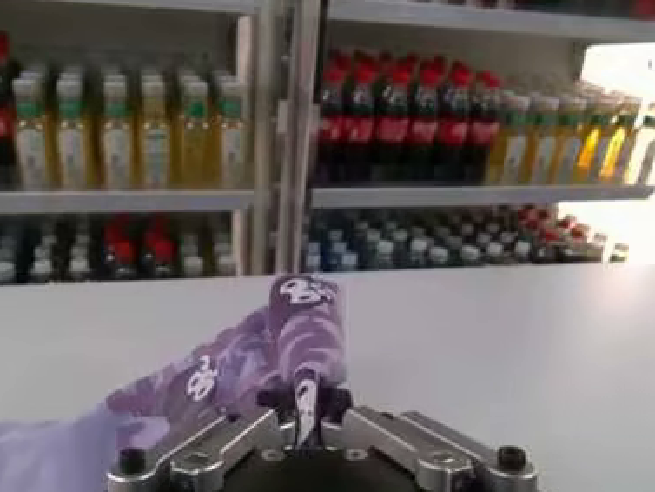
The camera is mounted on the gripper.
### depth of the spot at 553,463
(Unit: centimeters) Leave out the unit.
39.5

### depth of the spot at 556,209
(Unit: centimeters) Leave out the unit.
161.6

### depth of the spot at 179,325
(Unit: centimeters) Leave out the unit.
48.8

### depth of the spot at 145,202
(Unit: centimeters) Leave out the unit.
103.6

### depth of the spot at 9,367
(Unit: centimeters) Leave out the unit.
40.4

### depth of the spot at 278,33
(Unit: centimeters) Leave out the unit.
95.7

